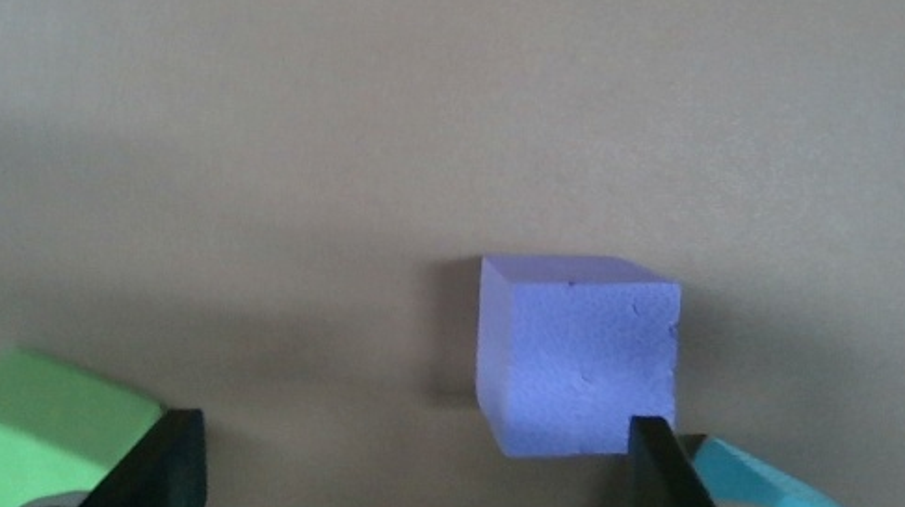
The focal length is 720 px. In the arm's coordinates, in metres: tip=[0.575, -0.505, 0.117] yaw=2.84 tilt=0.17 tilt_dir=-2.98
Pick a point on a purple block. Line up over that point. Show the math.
Purple block: pixel (578, 357)
Going straight down, the gripper lands at: (391, 332)
Offset right in the picture ≈ 0.057 m
Offset up in the picture ≈ 0.003 m
Picture right, in the arm's axes = (cos(yaw), sin(yaw)) = (cos(2.84), sin(2.84)) = (-0.955, 0.297)
Picture up, in the arm's axes = (-sin(yaw), cos(yaw)) = (-0.297, -0.955)
Move = offset right × picture right + offset up × picture up = 0.057 × (-0.955, 0.297) + 0.003 × (-0.297, -0.955) = (-0.055, 0.014) m
Target = tip + move = (0.575, -0.505) + (-0.055, 0.014) = (0.520, -0.491) m
Length of the move = √((-0.055)² + 0.014²) = 0.057 m
Lined up to begin with (within 0.02 m)? 0.057 ≥ 0.02, so no
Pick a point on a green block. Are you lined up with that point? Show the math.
Green block: pixel (2, 441)
Going straight down, the gripper lands at: (391, 332)
Offset right in the picture ≈ -0.119 m
Offset up in the picture ≈ -0.015 m
Picture right, in the arm's axes = (cos(yaw), sin(yaw)) = (cos(2.84), sin(2.84)) = (-0.955, 0.297)
Picture up, in the arm's axes = (-sin(yaw), cos(yaw)) = (-0.297, -0.955)
Move = offset right × picture right + offset up × picture up = -0.119 × (-0.955, 0.297) + (-0.015) × (-0.297, -0.955) = (0.118, -0.021) m
Target = tip + move = (0.575, -0.505) + (0.118, -0.021) = (0.693, -0.526) m
Length of the move = √(0.118² + (-0.021)²) = 0.120 m
Lined up (within 0.02 m)? 0.120 ≥ 0.02, so no
